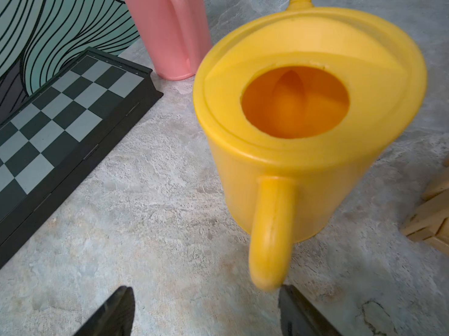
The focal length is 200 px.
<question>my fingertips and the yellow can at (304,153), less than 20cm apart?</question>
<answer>Yes.</answer>
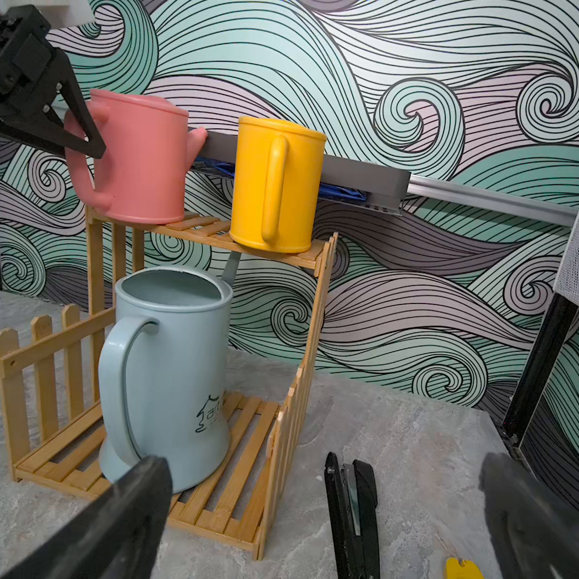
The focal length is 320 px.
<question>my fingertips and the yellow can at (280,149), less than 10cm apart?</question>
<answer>No.</answer>
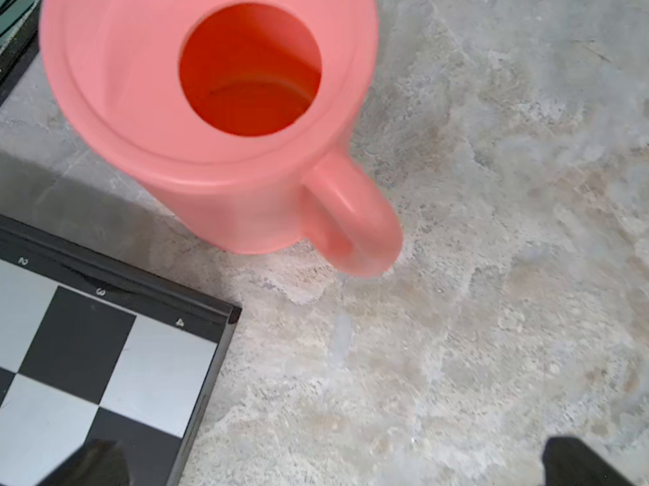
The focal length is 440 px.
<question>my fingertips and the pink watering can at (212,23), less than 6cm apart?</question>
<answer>No.</answer>
